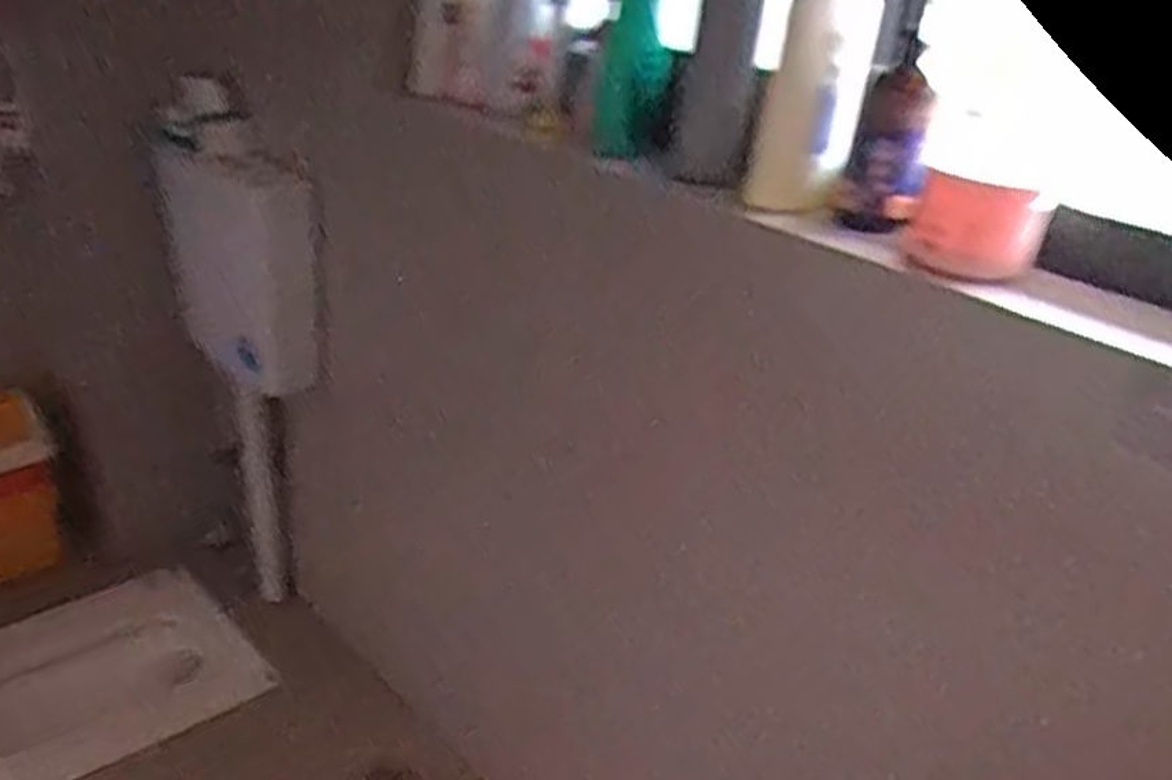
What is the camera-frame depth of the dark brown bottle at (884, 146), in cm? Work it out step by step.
Edge pixels: (917, 64), (862, 232)
Actual size across the line of sight ≈ 17.0 cm
Size in pixels = √((917 − 862)² + (232 − 64)²) = 177 px
Focal length ≈ 960 px
Distance from the camera = focal length × actual size ÷ size in pixels = 960 × 17.0 ÷ 177 = 92.2 cm
